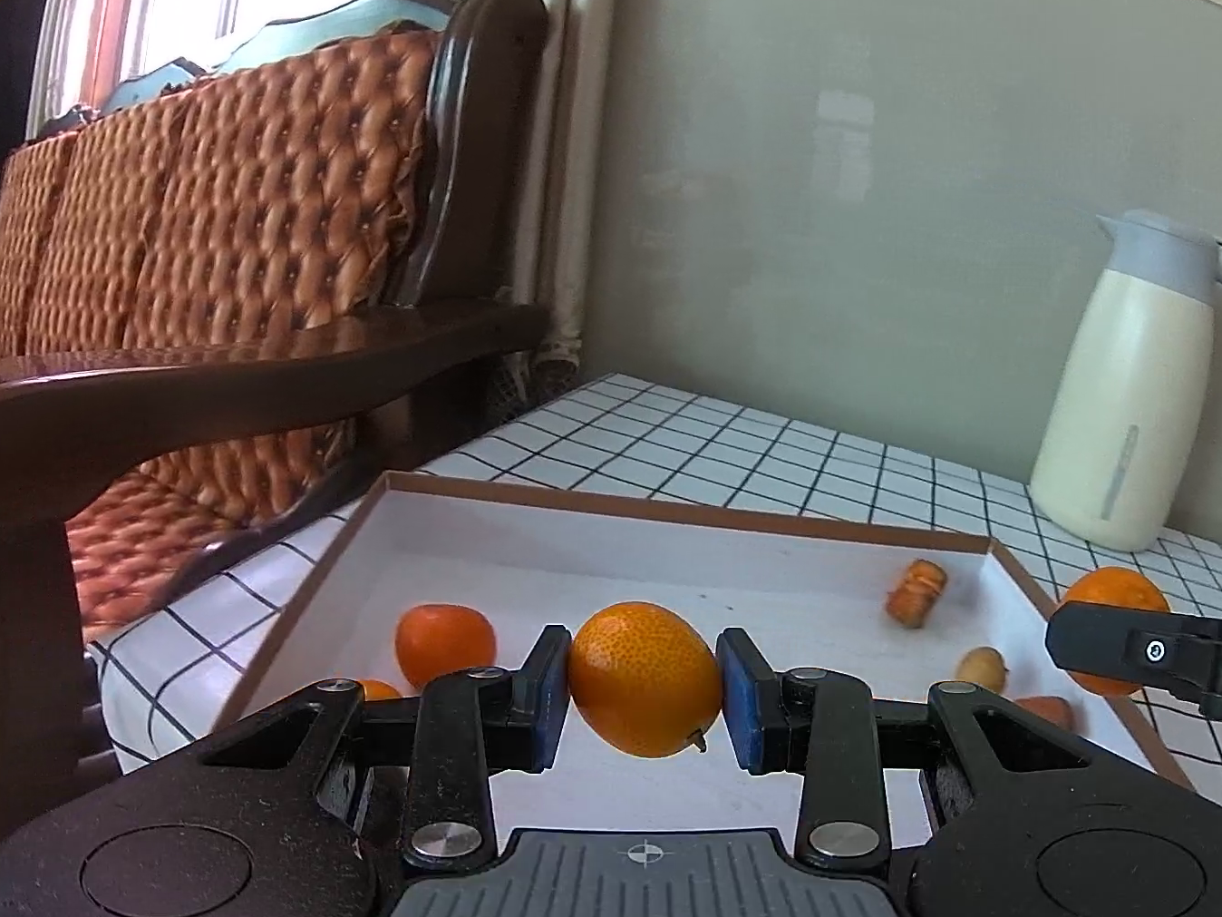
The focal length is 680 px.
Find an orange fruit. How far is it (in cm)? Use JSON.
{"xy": [644, 678], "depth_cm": 12.7}
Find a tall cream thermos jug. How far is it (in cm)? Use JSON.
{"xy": [1137, 372], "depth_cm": 41.3}
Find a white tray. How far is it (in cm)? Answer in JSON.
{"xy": [528, 556], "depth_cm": 33.2}
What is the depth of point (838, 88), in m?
0.552
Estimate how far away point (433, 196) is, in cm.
54.9
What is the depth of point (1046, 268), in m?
0.530
